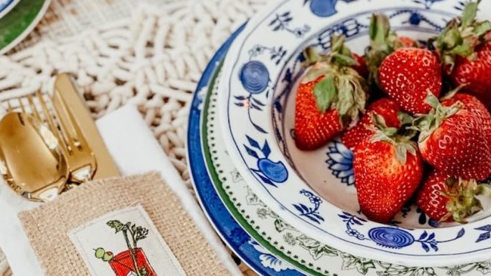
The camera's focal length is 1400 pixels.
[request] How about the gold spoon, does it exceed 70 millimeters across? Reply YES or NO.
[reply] NO
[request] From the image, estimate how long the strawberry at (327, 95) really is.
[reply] about 63 millimeters
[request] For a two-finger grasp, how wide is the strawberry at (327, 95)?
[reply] about 37 millimeters
